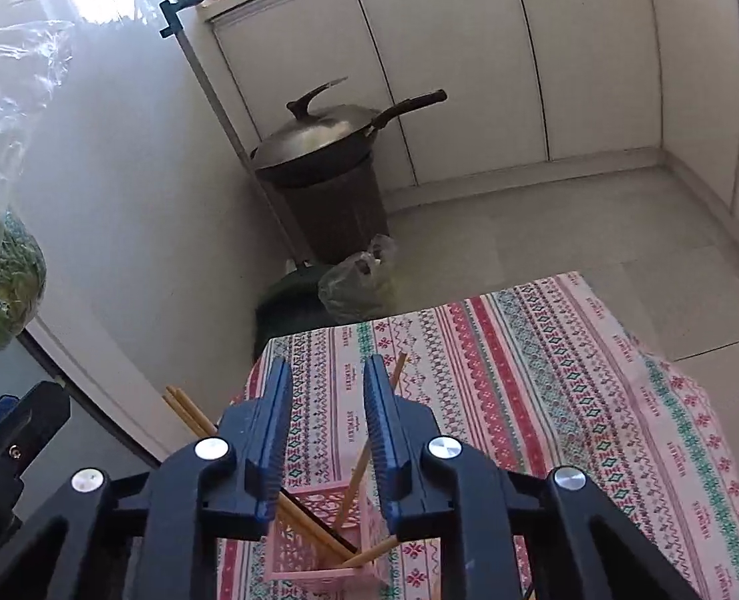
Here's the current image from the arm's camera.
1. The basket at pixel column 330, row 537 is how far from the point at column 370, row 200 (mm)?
Just about 809 mm.
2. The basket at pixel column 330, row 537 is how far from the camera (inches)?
Estimated at 11.4 in.
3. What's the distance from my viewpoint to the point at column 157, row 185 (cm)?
Depth: 67.2 cm.
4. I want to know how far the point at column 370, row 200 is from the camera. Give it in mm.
About 974 mm from the camera.
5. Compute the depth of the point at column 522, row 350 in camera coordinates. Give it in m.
Roughly 0.445 m.
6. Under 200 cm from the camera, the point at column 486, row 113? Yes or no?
Yes
